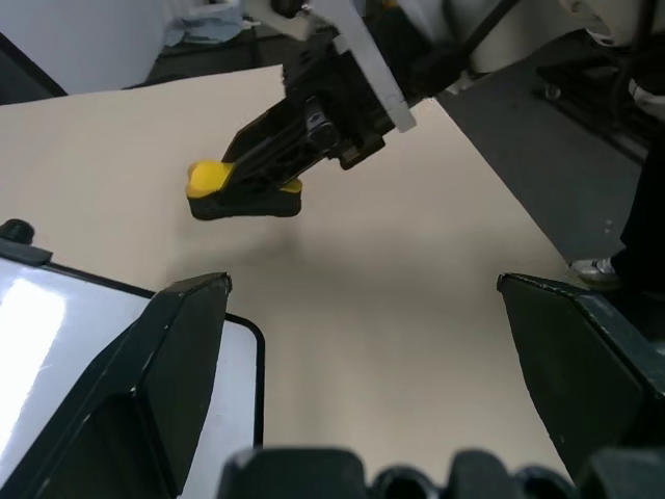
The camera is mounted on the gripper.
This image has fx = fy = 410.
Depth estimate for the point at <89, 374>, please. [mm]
61
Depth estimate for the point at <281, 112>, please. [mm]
214
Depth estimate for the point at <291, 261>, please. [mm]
295
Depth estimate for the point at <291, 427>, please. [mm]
210
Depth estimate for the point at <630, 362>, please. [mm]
61
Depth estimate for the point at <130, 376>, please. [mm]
59
